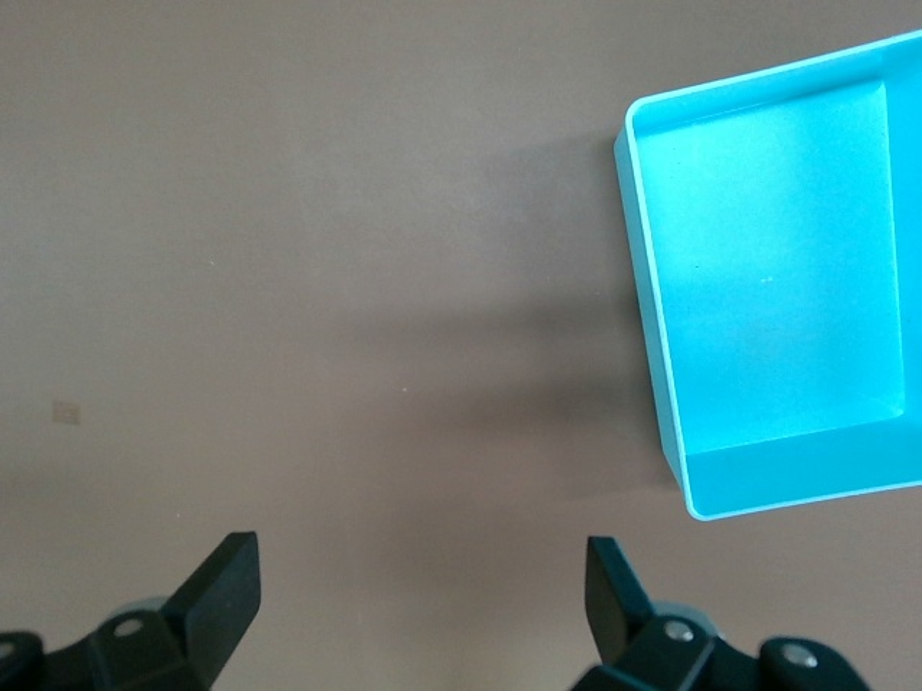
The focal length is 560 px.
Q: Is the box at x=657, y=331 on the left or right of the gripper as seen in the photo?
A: right
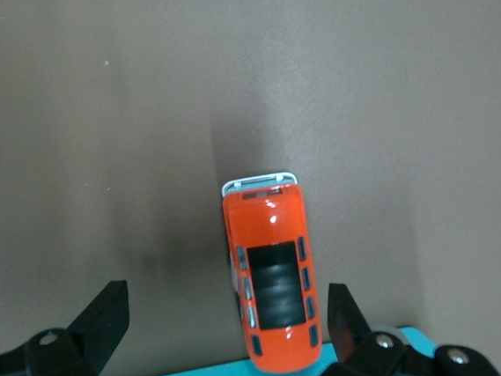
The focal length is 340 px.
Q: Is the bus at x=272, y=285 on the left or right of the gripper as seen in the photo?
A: right
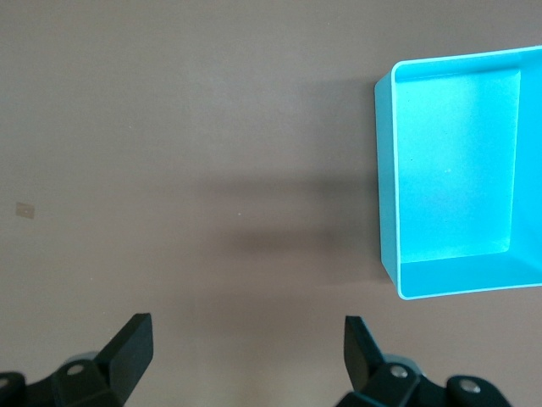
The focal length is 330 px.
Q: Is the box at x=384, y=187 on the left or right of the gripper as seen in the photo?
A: right
